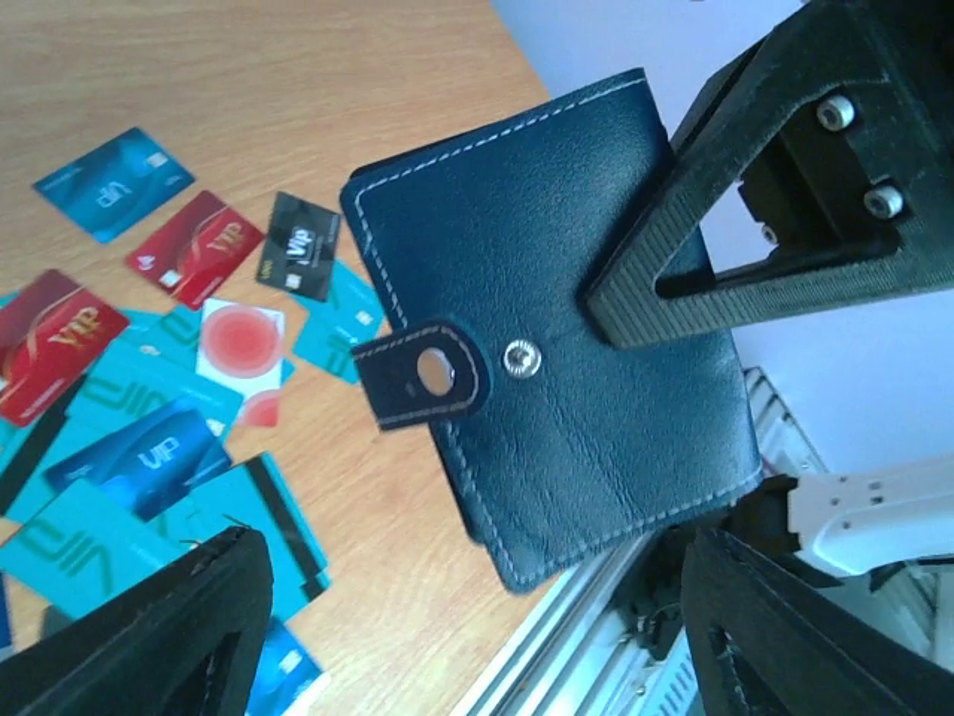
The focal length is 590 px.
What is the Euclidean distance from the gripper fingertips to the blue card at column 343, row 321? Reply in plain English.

From the fingertips, the distance to the blue card at column 343, row 321 comes to 0.371 m.

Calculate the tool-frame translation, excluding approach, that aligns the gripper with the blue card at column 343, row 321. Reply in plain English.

To line the gripper up with the blue card at column 343, row 321 in its own frame, it should move 0.105 m to the left and 0.101 m down.

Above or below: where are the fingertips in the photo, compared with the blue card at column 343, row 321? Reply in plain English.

The fingertips appear below the blue card at column 343, row 321 in the photo.

